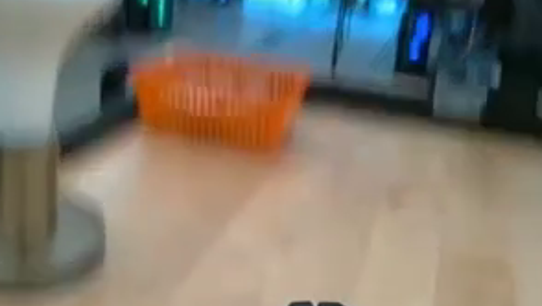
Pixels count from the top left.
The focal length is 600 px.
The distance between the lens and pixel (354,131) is 64.0 cm.
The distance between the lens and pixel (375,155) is 57.8 cm.
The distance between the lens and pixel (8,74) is 29.6 cm.
